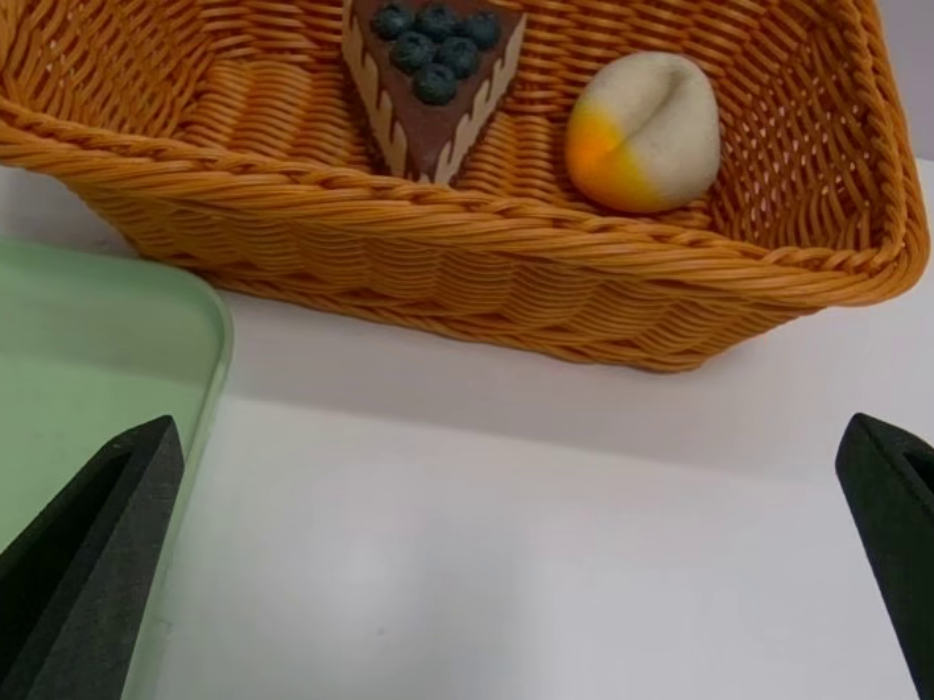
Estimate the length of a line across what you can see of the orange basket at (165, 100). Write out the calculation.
Actual size ≈ 26.2 cm
Edges: (66, 185), (917, 185)
Apparent size = 917 − 66 = 851 px
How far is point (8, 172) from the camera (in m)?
0.342
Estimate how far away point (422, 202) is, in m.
0.238
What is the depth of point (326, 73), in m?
0.380
